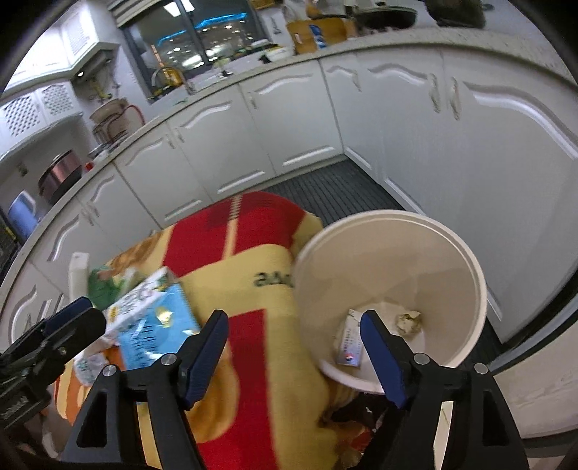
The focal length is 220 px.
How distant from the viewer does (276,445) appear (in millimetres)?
116

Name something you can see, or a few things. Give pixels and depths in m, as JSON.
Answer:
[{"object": "cream bin", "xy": [466, 260], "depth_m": 0.231}, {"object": "dark ribbed floor mat", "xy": [332, 191], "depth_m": 1.167}, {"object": "small carton", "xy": [348, 345], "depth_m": 0.399}, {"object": "crumpled paper ball", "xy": [408, 319], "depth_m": 0.416}]

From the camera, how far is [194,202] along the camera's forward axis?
137.1 cm

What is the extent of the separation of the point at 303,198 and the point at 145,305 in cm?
110.1

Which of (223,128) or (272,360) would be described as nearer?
(272,360)

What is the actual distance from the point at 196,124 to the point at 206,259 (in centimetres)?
113.1

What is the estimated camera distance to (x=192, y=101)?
90.0 centimetres

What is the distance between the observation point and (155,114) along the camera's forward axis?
126.5 centimetres

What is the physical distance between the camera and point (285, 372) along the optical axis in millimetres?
157

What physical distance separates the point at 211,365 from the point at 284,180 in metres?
1.416

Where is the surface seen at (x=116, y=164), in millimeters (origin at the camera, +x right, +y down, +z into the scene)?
(-1108, -588, 1010)

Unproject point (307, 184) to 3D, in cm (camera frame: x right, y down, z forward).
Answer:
(10.1, -42.8, 128.9)

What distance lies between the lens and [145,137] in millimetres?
971

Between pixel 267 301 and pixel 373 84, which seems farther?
pixel 373 84

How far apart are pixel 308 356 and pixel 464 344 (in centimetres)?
17.3

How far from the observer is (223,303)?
0.716 feet

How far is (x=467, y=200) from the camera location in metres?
0.440

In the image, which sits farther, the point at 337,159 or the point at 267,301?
the point at 337,159
